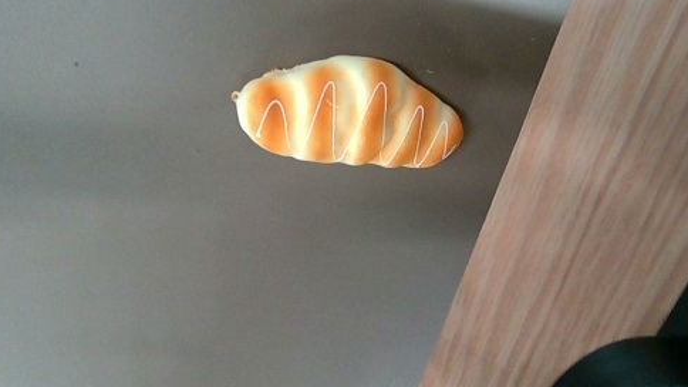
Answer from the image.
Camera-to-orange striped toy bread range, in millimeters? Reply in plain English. It's roughly 297 mm from the lens.
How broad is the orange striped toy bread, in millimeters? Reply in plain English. Around 59 mm across.
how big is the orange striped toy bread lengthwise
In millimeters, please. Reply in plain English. Roughly 132 mm at its longest.
